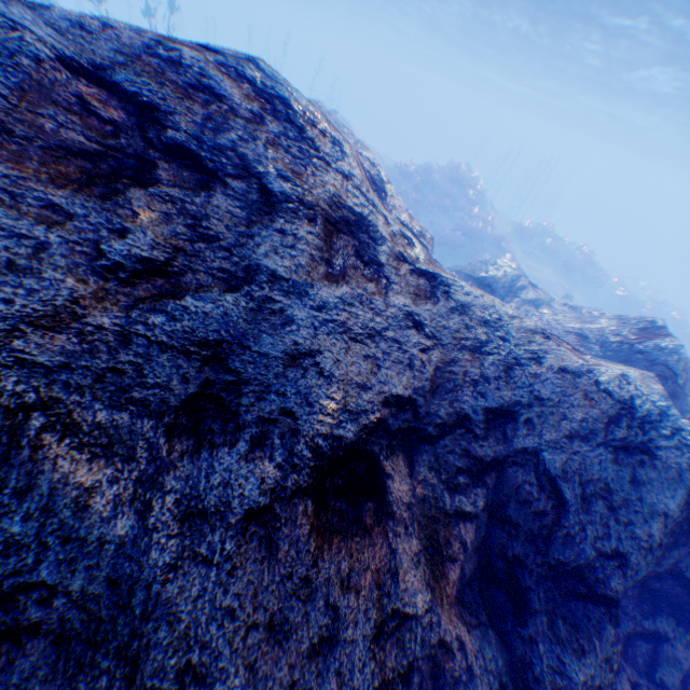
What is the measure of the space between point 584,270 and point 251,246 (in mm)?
29899

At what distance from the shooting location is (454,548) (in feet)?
8.61

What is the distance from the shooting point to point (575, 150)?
3076 inches

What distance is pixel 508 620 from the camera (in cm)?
295

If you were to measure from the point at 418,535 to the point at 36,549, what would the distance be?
2209mm

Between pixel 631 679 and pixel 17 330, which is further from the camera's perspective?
pixel 631 679

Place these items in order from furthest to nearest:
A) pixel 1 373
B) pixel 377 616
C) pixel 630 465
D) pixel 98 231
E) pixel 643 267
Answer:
pixel 643 267 → pixel 630 465 → pixel 377 616 → pixel 98 231 → pixel 1 373

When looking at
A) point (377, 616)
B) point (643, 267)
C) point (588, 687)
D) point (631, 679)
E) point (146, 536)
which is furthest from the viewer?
point (643, 267)

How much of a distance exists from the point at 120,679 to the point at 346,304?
231cm

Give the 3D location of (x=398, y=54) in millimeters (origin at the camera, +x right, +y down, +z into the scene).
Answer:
(8136, -44294, 52594)

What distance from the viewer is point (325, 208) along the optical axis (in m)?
2.74

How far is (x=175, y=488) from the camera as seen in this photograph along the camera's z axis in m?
1.77

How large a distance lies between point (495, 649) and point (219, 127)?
4.47m

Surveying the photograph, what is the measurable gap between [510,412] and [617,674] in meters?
2.21

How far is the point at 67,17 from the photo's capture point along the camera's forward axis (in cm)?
233

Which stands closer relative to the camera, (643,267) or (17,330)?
(17,330)

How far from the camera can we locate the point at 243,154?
2.53 metres

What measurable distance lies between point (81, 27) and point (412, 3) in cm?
3574

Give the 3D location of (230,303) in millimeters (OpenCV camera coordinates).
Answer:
(-682, -246, 2049)

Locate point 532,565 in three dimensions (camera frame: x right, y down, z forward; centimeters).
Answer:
(166, 196, 306)

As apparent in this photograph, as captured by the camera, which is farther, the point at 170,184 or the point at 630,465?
the point at 630,465

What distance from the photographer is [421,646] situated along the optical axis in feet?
7.24

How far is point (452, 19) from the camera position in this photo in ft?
88.4
